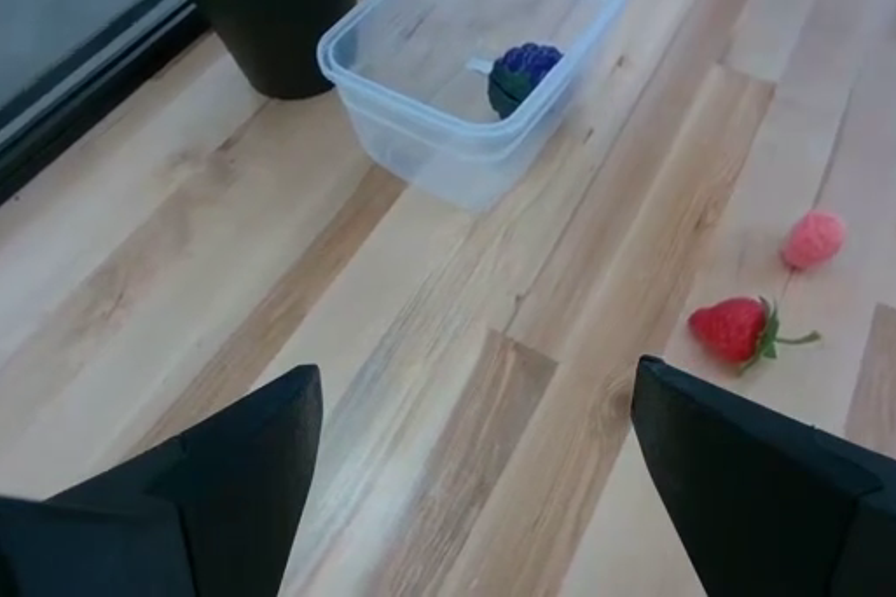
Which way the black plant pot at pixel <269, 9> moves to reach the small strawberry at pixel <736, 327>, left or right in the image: right.
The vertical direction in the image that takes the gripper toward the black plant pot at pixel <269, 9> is up.
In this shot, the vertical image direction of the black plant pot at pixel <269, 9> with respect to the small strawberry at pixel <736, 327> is up.
